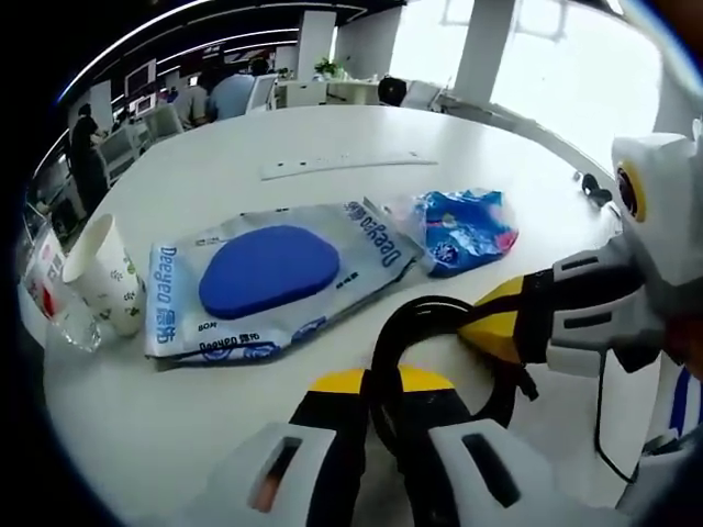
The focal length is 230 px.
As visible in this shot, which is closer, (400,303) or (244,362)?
(244,362)

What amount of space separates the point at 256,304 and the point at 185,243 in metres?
0.103

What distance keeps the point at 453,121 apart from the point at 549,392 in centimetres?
97.6

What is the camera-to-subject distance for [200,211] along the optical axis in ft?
0.705

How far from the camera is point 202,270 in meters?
0.146

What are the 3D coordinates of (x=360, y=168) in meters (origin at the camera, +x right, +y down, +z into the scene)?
(-0.018, -0.147, 0.314)

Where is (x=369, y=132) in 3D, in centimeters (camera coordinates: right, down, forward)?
(-0.9, -30.8, 45.6)

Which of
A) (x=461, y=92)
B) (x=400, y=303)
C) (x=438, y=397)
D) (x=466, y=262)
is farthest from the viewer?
(x=461, y=92)

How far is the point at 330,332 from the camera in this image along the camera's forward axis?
148mm

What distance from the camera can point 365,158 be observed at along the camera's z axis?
34.0 centimetres

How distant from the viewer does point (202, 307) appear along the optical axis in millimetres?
132

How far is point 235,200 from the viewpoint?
0.232 metres

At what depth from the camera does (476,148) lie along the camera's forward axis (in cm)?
51.9

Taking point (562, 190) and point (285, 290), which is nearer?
point (285, 290)

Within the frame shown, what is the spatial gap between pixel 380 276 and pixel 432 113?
38.39 inches

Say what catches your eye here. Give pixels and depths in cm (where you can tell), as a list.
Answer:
- upright paper cup [103,275]
- white round table [328,143]: 37.7 cm
- flat grey-blue Deeyeo pack [269,279]: 15.2 cm
- white worktop [221,165]: 29.7 cm
- crumpled blue tissue packet [467,228]: 22.0 cm

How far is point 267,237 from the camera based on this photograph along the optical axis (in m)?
0.175

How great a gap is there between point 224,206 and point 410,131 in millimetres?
482
